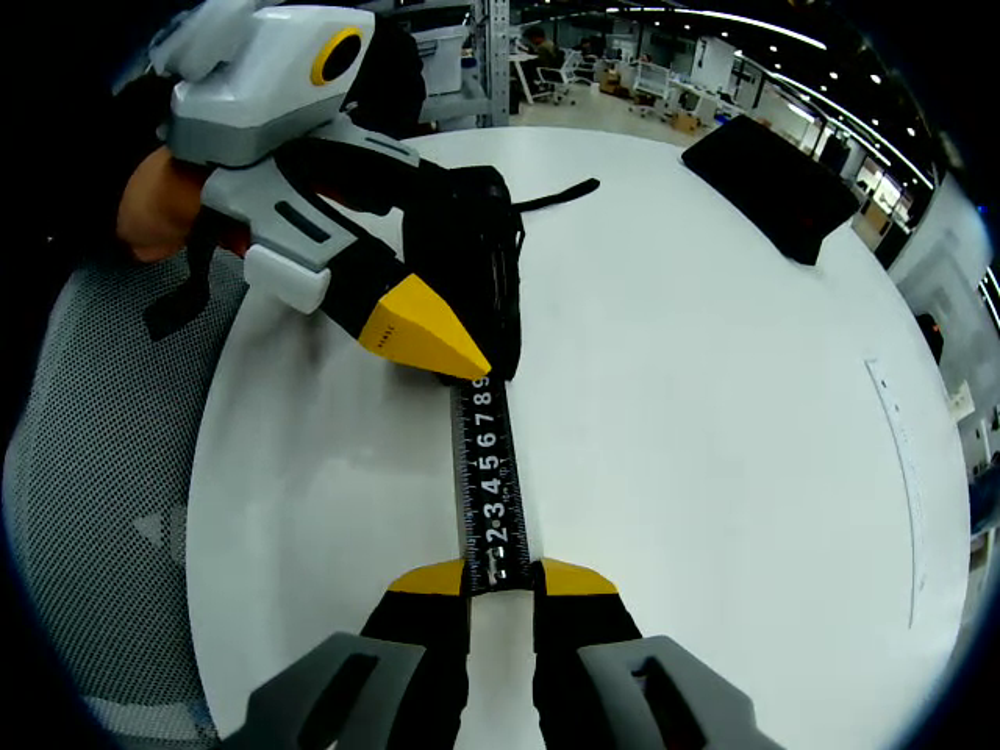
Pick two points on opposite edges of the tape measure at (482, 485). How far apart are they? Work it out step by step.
True size ≈ 2.3 cm
Edges: (456, 488), (518, 482)
Apparent size = √((518 − 456)² + (488 − 482)²) = 62 px
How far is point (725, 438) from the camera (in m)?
0.148
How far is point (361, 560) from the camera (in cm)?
12.7
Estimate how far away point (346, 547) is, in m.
0.130
